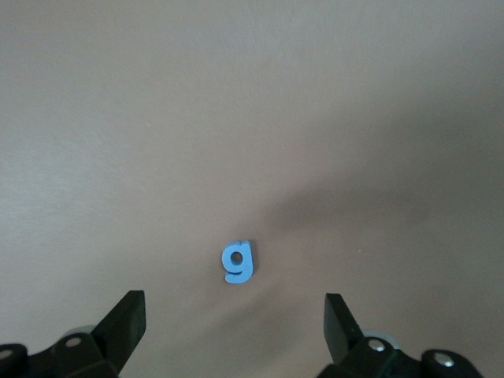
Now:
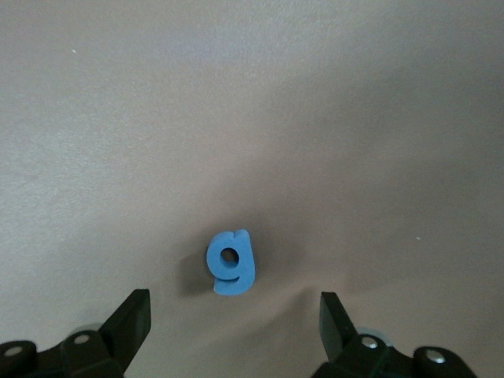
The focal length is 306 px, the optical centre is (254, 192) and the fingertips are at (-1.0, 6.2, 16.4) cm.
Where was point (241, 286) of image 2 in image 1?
[243, 277]
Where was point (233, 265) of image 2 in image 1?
[239, 263]
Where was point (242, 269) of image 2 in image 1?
[244, 266]
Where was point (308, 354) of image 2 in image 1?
[285, 330]
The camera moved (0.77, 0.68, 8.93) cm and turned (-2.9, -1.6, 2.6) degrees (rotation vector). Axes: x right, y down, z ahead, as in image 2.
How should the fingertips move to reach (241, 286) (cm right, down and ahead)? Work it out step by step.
In image 1: (243, 277)
Lens distortion: small
With the camera's turn undone = (243, 277) rotated by (2.9, 1.6, -2.6) degrees = (255, 261)
Parallax in y = 261 - 286 = -25 px
Pixels from centre = 261 - 192 = 69 px
Depth = (focal length × move down - pixels from centre × move ahead) / parallax = (306 × 0.68 - 69 × 8.93) / (-25) = (208.08 - 616.17) / (-25) = -408.09 / (-25) = 16.3 cm
Right of the camera = (x - centre x) × depth / focal length = (241 - 254) × 16.3 / 306 = -0.7 cm
Down from the camera = (y - centre y) × depth / focal length = (286 - 192) × 16.3 / 306 = 5.0 cm
Offset = (right, down, depth) - fingertips = (-0.7, 5.0, 16.3) - (-1.0, 6.2, 16.4) = (0.3, -1.2, -0.1) cm
If I closed now, would that point be between the fingertips? maybe
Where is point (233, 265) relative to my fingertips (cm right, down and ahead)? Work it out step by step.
In image 1: (239, 263)
Lens distortion: small, but there's too little parallax to triangulate reliably
Depth ≈ 16.0 cm
Right of the camera = (x - centre x) × depth / focal length = (233 - 254) × 16.0 / 306 = -1.1 cm
Down from the camera = (y - centre y) × depth / focal length = (265 - 192) × 16.0 / 306 = 3.8 cm
Offset = (right, down, depth) - fingertips = (-1.1, 3.8, 16.0) - (-1.0, 6.2, 16.4) = (-0.1, -2.4, -0.4) cm
If I closed now, would that point be between the fingertips? no
